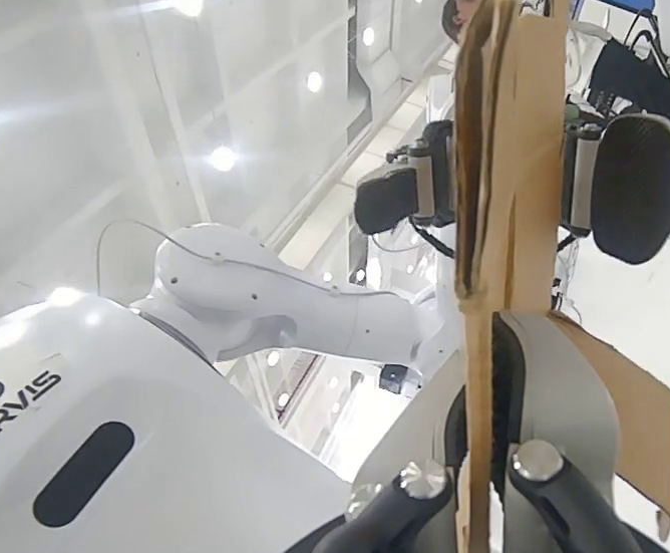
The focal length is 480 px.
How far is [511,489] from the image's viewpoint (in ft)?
0.245

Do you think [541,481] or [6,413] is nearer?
[541,481]

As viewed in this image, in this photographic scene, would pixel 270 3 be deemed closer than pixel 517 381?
No

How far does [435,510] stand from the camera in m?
0.077

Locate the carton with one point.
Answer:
(511, 139)

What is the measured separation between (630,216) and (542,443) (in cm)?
15.0

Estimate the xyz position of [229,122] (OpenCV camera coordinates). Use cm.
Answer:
(-107.9, -168.4, 601.7)

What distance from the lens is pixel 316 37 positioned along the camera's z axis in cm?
647.6

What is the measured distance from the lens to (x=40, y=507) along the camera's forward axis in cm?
30.0

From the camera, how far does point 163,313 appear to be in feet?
1.632

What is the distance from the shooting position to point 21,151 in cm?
439.4

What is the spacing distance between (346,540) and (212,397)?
33.8 centimetres

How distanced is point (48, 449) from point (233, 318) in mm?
230

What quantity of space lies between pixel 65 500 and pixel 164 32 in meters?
5.575

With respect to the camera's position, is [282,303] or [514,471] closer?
[514,471]

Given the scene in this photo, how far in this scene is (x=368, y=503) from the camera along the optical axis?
0.082m

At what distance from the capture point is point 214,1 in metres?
5.426

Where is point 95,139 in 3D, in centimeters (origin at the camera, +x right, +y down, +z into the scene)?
(-193.9, -113.4, 476.2)
